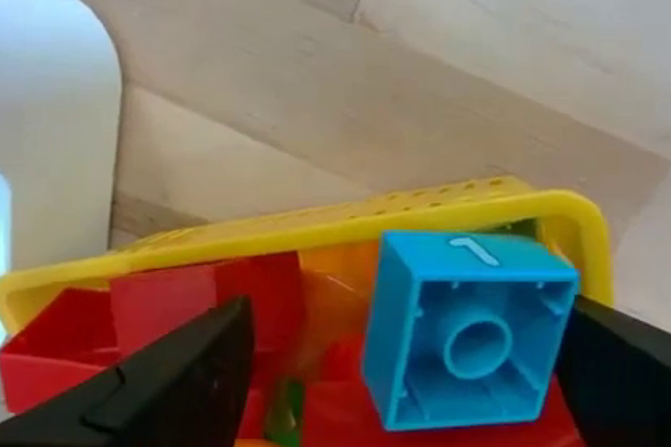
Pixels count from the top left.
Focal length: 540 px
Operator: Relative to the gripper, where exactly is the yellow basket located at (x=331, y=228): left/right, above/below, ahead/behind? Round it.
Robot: To land the fingertips on the yellow basket, translate the gripper 0.02 m left, 0.02 m up and 0.01 m forward.
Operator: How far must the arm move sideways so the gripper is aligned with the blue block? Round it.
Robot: The left/right displacement of the blue block relative to the tool tip is 0.01 m right.
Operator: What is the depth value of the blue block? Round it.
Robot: The estimated depth of the blue block from the camera is 0.10 m.
